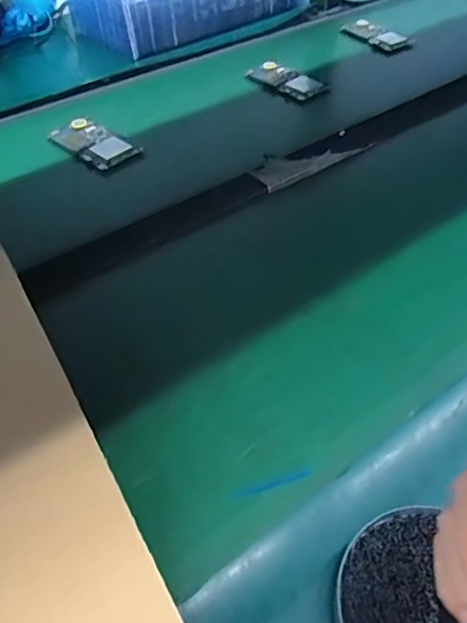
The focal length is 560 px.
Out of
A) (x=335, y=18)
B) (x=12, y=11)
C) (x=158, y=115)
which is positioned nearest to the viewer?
(x=158, y=115)

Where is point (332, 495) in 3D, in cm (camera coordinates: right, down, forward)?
(6.8, 12.6, 38.2)

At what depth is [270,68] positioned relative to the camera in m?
0.842

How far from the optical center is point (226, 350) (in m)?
0.493

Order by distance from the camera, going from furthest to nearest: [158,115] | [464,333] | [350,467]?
1. [158,115]
2. [464,333]
3. [350,467]

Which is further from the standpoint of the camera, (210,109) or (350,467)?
(210,109)

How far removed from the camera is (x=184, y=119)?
75.7 cm

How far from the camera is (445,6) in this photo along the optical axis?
3.662 feet

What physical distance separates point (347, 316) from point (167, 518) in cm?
23.0

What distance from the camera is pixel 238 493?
39.3 centimetres

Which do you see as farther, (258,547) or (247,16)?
(247,16)

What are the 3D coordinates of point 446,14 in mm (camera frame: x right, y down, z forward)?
(435, -605, 1123)

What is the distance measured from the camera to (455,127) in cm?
73.2

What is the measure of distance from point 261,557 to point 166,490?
81 millimetres

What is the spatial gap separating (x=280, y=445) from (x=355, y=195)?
0.396 meters

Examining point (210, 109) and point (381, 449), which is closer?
point (381, 449)

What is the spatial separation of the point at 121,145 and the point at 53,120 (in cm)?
14.4

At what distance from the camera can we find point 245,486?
39.6 cm

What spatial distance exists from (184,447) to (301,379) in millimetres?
108

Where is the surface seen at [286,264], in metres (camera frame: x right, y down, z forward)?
(0.059, -0.052, 0.625)

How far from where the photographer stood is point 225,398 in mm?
452

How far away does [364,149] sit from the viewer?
70.0 centimetres

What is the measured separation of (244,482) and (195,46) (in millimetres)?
797
